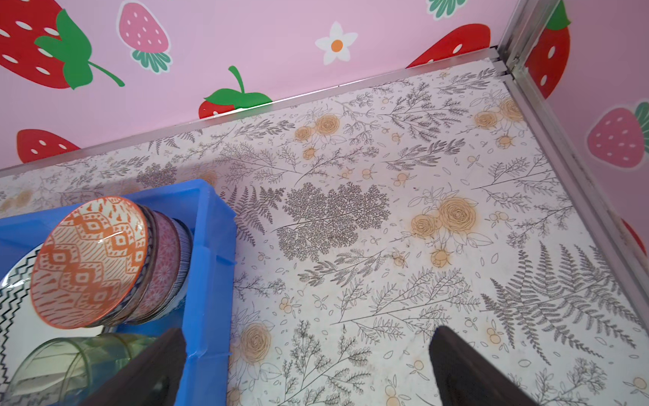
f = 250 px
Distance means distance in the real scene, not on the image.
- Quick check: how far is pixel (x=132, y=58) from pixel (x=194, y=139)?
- 0.141 metres.
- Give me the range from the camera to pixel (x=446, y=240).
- 0.310 metres.
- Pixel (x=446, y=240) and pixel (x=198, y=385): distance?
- 0.291 metres.
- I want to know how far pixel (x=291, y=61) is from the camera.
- 0.413 metres.
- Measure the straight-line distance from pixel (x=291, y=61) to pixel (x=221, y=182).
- 0.217 metres.
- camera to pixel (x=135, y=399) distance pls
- 0.068 metres.
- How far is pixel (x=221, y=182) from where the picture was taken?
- 0.399 metres.
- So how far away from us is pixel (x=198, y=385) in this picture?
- 0.224 metres.
